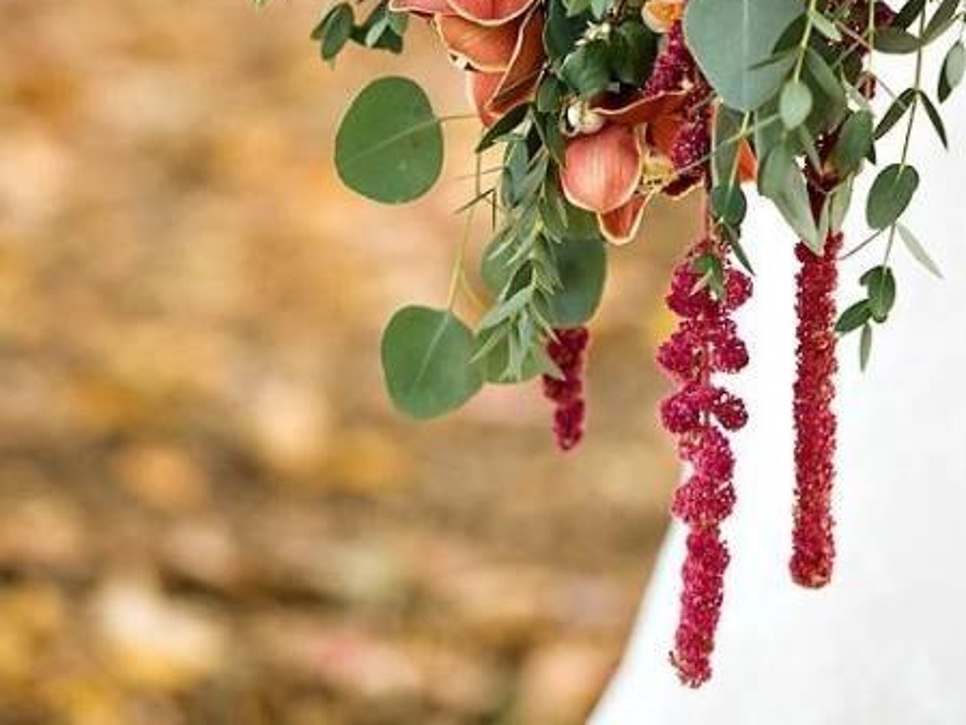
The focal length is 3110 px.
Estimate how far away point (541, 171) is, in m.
1.483
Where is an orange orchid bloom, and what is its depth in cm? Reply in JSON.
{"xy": [631, 162], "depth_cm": 146.3}
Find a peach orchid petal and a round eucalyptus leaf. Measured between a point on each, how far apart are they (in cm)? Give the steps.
Peach orchid petal: pixel (521, 67), depth ≈ 149.0 cm
Round eucalyptus leaf: pixel (741, 33), depth ≈ 133.7 cm
Difference across the image ≈ 9.8 cm
Depth difference = 149.0 − 133.7 = 15.3 cm
Straight-line distance = √(difference across the image² + depth difference²) = √(9.8² + 15.3²) = 18.2 cm
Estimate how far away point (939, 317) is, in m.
1.844
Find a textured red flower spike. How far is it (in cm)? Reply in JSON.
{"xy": [820, 356], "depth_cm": 143.8}
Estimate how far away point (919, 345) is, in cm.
185.6
